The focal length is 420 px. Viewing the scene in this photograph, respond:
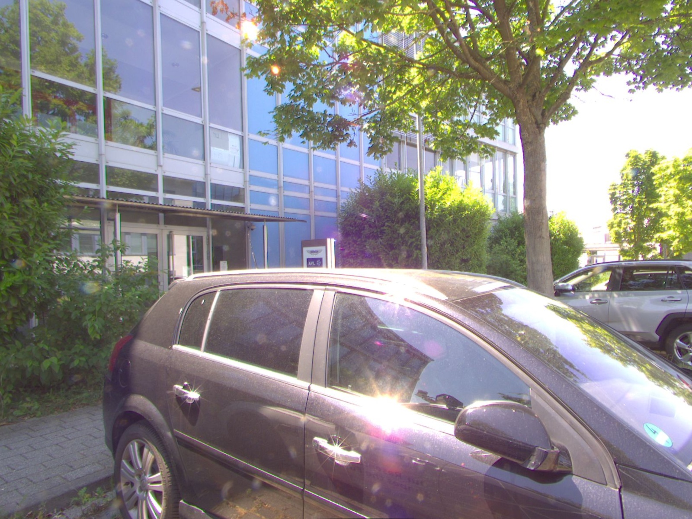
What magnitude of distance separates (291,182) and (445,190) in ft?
15.2

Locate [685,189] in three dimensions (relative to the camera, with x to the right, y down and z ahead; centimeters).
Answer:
(1649, -328, 1985)

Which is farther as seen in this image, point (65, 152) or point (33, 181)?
point (65, 152)

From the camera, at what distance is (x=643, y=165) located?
23780 millimetres

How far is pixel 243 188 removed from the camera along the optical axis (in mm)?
11664

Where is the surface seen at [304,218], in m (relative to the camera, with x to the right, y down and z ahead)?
(-1.26, -1.23, 13.29)

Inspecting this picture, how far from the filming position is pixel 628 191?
2431cm

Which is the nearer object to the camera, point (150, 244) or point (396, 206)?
point (396, 206)

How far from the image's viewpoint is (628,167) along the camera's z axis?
80.6 ft

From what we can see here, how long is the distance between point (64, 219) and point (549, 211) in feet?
18.2

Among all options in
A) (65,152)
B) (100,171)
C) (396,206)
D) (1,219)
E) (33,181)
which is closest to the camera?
(1,219)

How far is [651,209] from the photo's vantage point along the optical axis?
24.7 meters

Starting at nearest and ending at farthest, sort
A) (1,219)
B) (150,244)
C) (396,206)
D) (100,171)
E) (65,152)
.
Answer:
1. (1,219)
2. (65,152)
3. (100,171)
4. (396,206)
5. (150,244)

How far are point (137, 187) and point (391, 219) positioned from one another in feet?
21.4

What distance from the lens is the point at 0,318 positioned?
4.57 m

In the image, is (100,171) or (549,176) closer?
(549,176)

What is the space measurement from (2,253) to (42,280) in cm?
44

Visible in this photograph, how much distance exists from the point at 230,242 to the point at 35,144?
7.08 m

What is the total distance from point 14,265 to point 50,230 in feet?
2.19

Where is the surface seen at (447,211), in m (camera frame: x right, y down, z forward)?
(2.60, -1.17, 10.73)

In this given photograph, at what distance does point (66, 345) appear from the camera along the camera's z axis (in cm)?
506

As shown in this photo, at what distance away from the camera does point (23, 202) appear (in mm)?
5085

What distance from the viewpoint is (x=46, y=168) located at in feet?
16.3
